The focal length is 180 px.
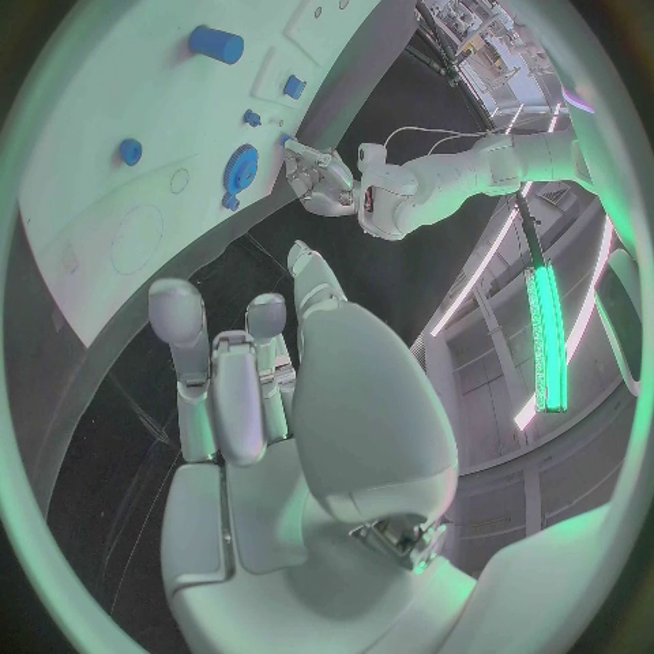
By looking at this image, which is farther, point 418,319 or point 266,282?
point 418,319

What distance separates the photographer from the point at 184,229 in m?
0.181

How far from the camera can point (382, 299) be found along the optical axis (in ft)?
3.889

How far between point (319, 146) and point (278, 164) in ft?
0.679

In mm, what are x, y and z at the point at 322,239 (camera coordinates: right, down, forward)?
(11, -410, 1033)

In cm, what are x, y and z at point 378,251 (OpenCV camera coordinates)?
(35.4, -36.9, 106.1)

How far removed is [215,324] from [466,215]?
154.9cm

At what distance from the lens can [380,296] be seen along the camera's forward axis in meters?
1.180

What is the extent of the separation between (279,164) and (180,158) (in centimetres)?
25.1

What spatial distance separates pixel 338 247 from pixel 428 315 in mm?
780

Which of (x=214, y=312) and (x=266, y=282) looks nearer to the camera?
(x=214, y=312)

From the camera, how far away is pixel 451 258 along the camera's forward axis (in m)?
1.050

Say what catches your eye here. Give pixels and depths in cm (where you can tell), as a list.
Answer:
- round blue gear (240,166): 19.0 cm
- task board (82,179)

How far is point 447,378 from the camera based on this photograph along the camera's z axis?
6.769 feet

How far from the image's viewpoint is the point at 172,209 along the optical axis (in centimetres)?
14.1

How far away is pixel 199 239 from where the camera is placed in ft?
0.745

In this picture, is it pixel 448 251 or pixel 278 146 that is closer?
pixel 278 146

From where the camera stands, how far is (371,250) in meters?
1.059
